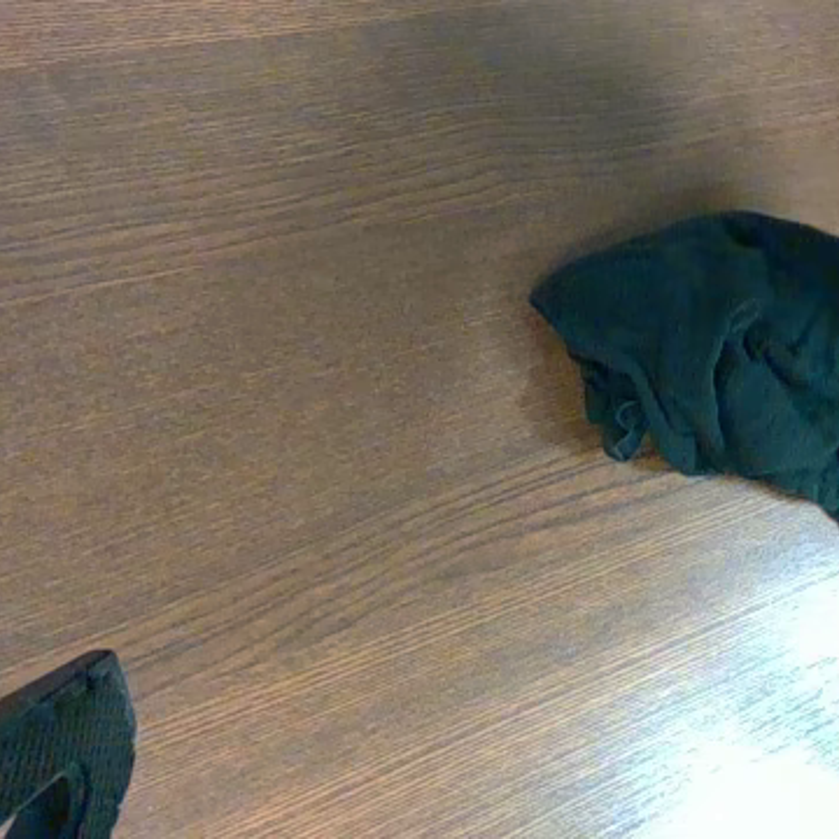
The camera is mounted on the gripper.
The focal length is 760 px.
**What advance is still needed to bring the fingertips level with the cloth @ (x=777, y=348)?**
26.9 cm

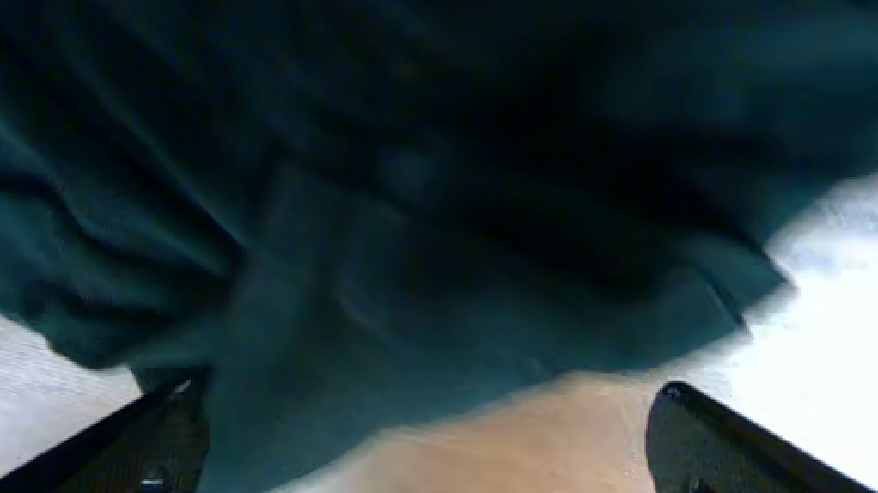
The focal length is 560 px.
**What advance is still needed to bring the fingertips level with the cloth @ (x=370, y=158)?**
6.1 cm

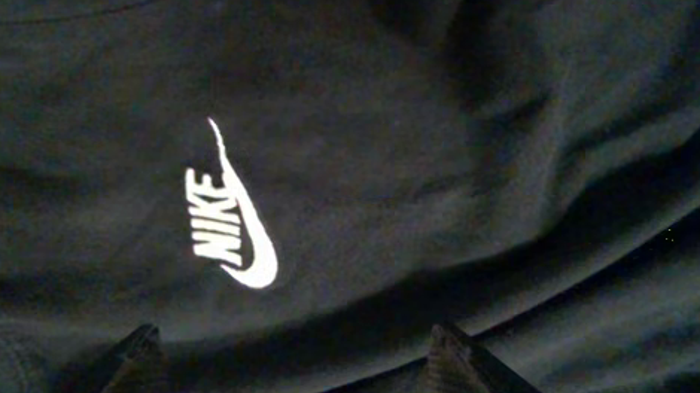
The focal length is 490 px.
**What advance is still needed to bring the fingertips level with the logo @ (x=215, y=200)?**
6.0 cm

